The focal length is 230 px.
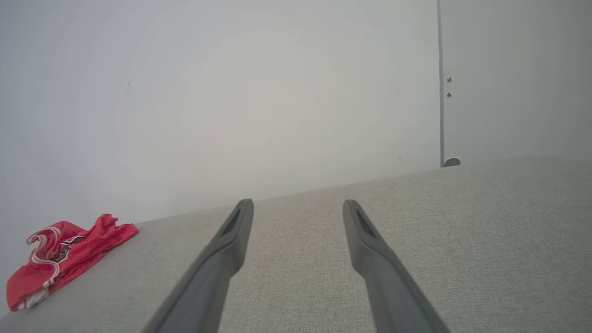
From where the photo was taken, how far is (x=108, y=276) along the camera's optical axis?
39.1 cm

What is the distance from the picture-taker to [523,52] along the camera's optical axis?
51.0 centimetres

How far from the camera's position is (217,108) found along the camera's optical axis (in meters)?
0.615

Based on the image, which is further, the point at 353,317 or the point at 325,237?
the point at 325,237

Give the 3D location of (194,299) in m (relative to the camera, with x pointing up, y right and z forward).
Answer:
(-0.038, -0.028, 0.065)

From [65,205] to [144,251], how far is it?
732mm

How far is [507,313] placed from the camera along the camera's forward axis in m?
0.183

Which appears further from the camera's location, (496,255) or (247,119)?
(247,119)

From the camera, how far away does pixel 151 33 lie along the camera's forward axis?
1.825 feet

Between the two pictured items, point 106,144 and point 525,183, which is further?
point 106,144

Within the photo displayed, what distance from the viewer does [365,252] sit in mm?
81

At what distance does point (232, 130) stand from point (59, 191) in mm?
754

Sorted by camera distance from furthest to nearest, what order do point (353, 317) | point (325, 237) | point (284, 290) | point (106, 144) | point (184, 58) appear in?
point (106, 144) > point (184, 58) > point (325, 237) > point (284, 290) > point (353, 317)

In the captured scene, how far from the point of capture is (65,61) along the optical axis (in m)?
0.613

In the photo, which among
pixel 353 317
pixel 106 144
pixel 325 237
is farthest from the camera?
pixel 106 144

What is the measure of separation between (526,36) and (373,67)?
0.355 metres

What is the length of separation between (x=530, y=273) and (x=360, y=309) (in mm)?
162

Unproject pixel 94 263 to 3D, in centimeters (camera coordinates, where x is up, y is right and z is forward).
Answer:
(-19.4, -40.2, 45.1)

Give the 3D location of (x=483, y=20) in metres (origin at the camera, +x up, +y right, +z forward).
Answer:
(0.325, 0.418, 0.493)

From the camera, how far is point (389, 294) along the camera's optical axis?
0.066 meters

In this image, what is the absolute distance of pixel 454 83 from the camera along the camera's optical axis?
1.845 feet

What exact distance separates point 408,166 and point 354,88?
0.254 meters

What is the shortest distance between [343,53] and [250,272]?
19.06 inches
